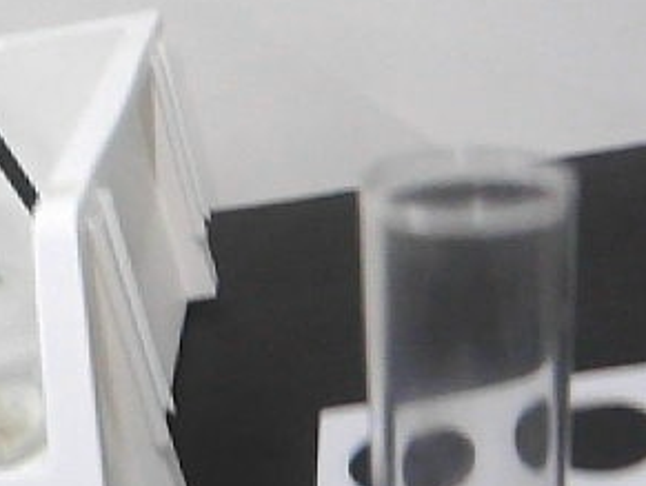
> Measure the spot at pixel x=640, y=109 to the spot at pixel x=236, y=154, straight line. (Unit: cm) A rough figure will do.
19
> Measure the spot at pixel x=398, y=433 to the spot at pixel x=129, y=405, straight line. (Unit: cm) A rough figure will do.
22
> Measure the spot at pixel x=243, y=154 to the spot at pixel x=85, y=331, straight line. (Unit: cm) A rough figure will do.
27
> Tell me the distance from the viewpoint to the spot at pixel x=180, y=171. (Unit: cm) A rough figure will do.
43
> Which one is less deep in the scene, the spot at pixel x=243, y=154 or the spot at pixel x=398, y=433?
spot at pixel x=398, y=433
> Checking: how far is the spot at pixel x=85, y=331 from my camera right now? (Unit: cm) A rough figure will do.
27
> Quick one: the spot at pixel x=236, y=154 or the spot at pixel x=129, y=405, which is farther out from the camera?
spot at pixel x=236, y=154
> So how far away from us is the spot at pixel x=640, y=109 in this picture? (Unit: cm) A rough figure will do.
52
